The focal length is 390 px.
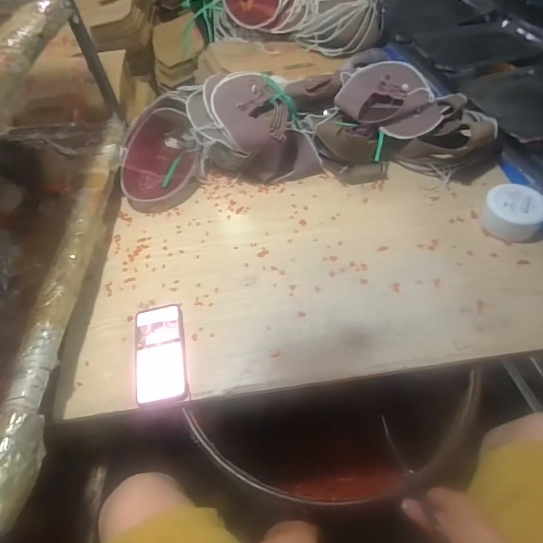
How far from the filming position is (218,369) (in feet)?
2.034

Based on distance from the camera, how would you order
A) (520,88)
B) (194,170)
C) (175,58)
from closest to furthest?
(194,170)
(520,88)
(175,58)

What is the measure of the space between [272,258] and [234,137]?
0.257 metres

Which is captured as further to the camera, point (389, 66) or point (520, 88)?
point (520, 88)

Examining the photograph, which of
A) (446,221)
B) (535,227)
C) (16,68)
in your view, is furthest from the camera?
(446,221)

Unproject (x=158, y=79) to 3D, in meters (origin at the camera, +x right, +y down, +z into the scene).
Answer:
(-0.394, -0.666, 1.365)

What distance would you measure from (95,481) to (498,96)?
4.865ft

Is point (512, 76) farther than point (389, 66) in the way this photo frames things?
Yes

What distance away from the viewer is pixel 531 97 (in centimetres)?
115.7

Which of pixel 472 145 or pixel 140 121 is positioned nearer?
pixel 472 145

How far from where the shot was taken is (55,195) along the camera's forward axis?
0.745 metres

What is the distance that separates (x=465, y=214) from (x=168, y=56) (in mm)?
1127

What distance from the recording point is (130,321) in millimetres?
686

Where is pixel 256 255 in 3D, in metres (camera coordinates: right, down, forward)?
(-0.028, -0.030, 0.748)

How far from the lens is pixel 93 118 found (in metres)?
0.955

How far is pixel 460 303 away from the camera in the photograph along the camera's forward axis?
0.659 metres

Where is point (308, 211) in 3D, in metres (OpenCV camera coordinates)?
(0.076, -0.122, 0.806)

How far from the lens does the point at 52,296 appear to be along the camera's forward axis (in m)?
0.613

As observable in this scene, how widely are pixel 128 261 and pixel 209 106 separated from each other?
366mm

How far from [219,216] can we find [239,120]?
0.198 m

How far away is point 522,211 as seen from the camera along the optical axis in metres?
0.707

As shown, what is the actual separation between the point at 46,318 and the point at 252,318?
31.6cm

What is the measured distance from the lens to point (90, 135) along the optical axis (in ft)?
2.952
